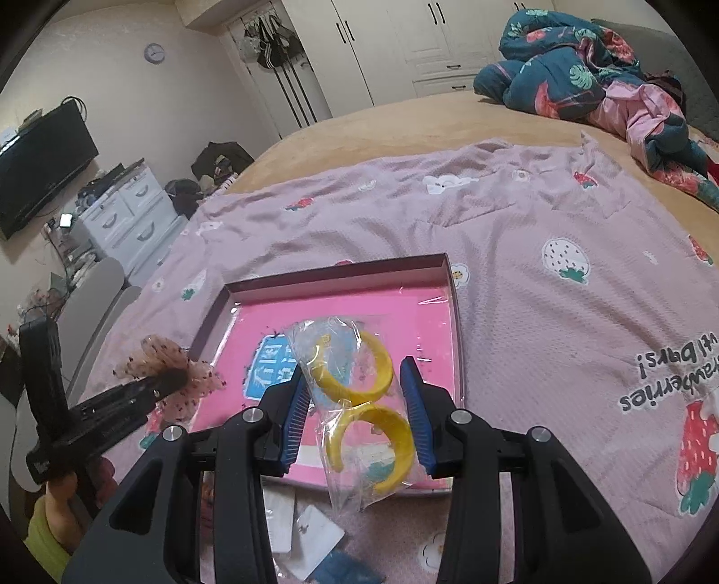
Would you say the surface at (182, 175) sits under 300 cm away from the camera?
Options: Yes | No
Yes
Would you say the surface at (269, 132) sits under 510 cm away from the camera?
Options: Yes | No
Yes
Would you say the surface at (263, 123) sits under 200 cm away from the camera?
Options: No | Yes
No
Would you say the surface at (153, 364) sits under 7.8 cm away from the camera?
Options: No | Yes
No
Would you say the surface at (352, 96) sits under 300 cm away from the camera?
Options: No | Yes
Yes
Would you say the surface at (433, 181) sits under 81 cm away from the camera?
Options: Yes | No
Yes
